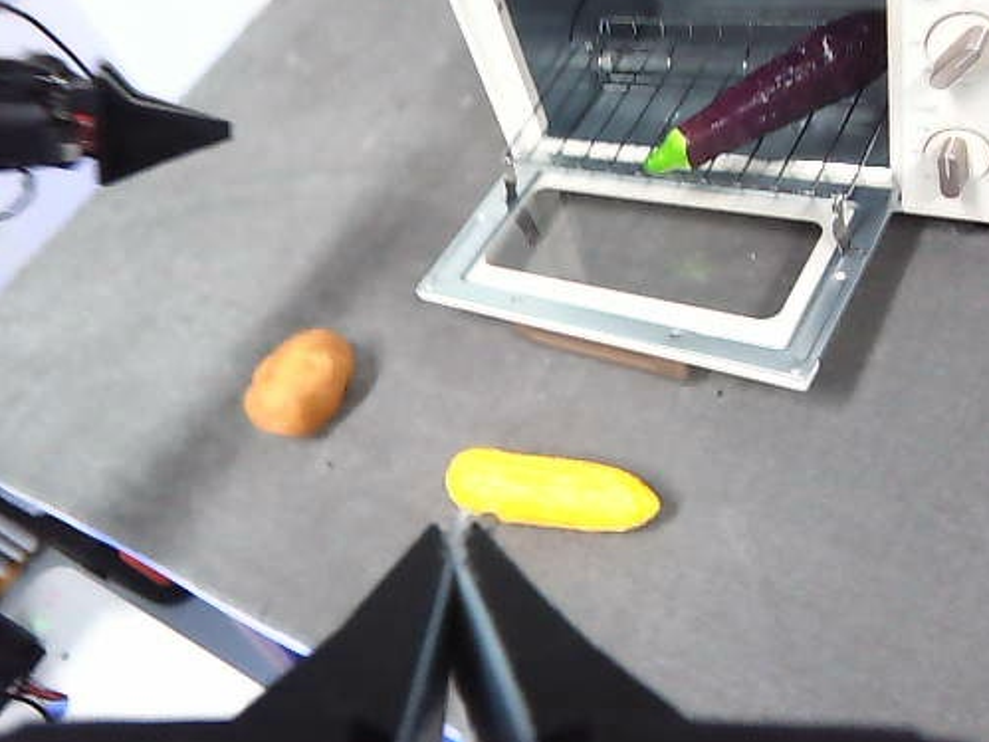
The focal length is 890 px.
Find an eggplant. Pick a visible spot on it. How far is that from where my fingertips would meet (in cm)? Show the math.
Where the fingertips would meet: at (457, 544), depth ≈ 13.4 cm
Eggplant: at (841, 56), depth ≈ 53.5 cm
Ahead = object depth - fingertip depth = 53.5 - 13.4 = 40.1 cm
Right of the fingertips ≈ 22.8 cm
Down from the fingertips ≈ -21.4 cm
Straight-line distance = sqrt(ahead^2 + right^2 + down^2) = sqrt(40.1^2 + 22.8^2 + (-21.4)^2) = 50.9 cm
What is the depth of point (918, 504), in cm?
48.2
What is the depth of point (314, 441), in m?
0.67
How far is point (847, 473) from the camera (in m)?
0.51
